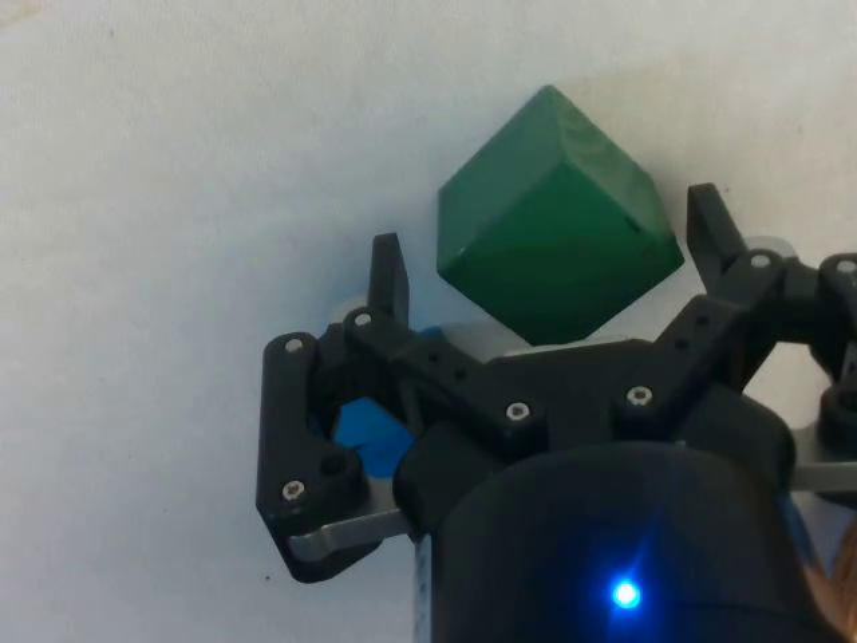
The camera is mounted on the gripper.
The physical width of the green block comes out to seven centimetres.
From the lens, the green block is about twenty-two centimetres away.
